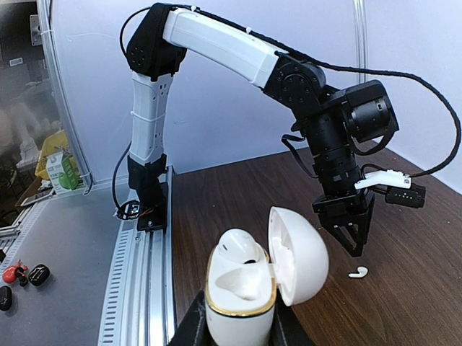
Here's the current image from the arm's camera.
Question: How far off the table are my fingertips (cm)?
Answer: ~24 centimetres

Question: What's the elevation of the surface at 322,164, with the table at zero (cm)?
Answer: ~18 centimetres

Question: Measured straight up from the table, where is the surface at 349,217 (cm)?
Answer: ~13 centimetres

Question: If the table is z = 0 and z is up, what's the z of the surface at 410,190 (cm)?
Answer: ~17 centimetres

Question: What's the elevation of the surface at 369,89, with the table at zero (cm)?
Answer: ~28 centimetres

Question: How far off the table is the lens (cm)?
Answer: ~33 centimetres

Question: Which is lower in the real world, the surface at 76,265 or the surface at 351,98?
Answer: The surface at 76,265

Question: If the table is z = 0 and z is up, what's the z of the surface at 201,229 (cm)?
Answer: ~0 centimetres

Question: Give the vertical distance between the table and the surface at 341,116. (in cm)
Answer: ~24 centimetres

